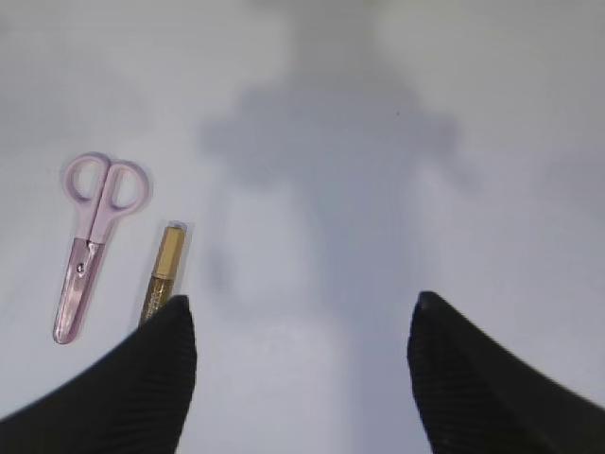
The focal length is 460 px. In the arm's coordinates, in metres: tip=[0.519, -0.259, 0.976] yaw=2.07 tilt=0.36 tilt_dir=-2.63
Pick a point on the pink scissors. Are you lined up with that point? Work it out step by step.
Pink scissors: pixel (90, 241)
Going straight down, the gripper lands at: (295, 227)
Offset right in the picture: about -0.132 m
Offset up in the picture: about -0.008 m
Picture right, in the arm's axes = (cos(yaw), sin(yaw)) = (cos(2.07), sin(2.07)) = (-0.479, 0.878)
Picture up, in the arm's axes = (-sin(yaw), cos(yaw)) = (-0.878, -0.479)
Move = offset right * picture right + offset up * picture up = -0.132 * (-0.479, 0.878) + (-0.008) * (-0.878, -0.479) = (0.070, -0.112) m
Goal = tip + move = (0.519, -0.259) + (0.070, -0.112) = (0.589, -0.371) m
Distance to move = sqrt(0.070^2 + (-0.112)^2) = 0.132 m
Lined up (within 0.02 m)? 0.132 >= 0.02, so no
